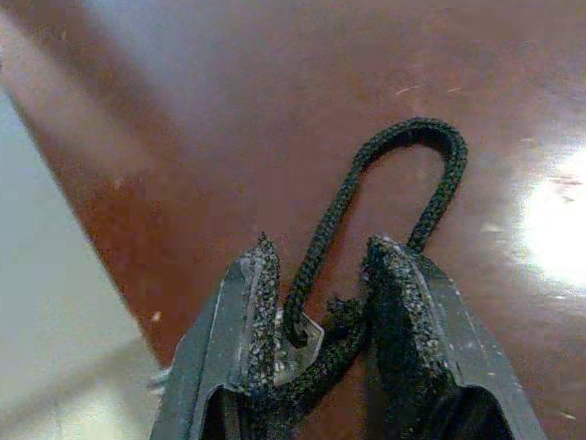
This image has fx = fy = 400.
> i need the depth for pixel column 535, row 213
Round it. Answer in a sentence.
Along the camera's viewing axis, pixel column 535, row 213 is 4 inches out.
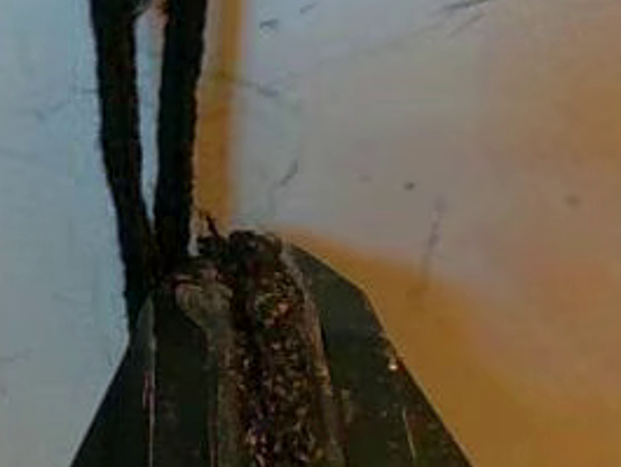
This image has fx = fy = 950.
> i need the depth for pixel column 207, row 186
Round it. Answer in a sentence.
Along the camera's viewing axis, pixel column 207, row 186 is 4 inches out.
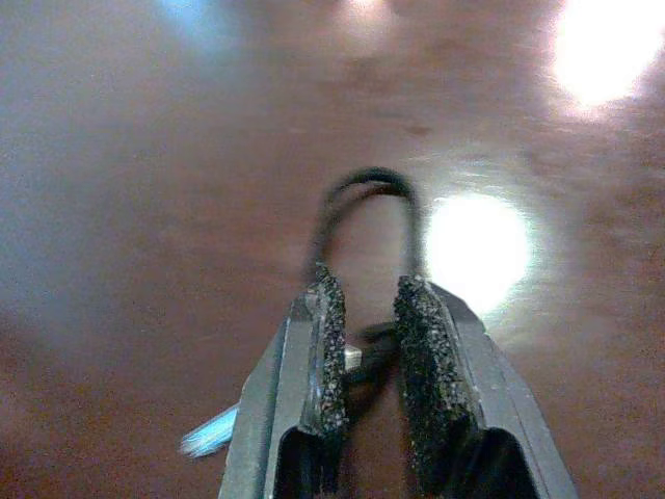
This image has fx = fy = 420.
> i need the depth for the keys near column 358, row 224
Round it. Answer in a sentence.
Along the camera's viewing axis, the keys near column 358, row 224 is 5 inches out.
